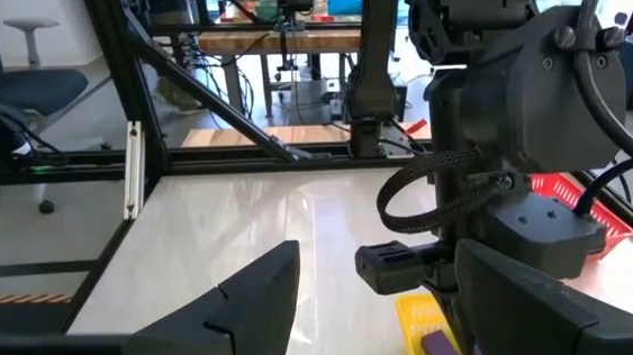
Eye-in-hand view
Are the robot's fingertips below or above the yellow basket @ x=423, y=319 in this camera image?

Above.

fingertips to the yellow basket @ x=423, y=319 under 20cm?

No.

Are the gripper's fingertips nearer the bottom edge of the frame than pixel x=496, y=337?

No.

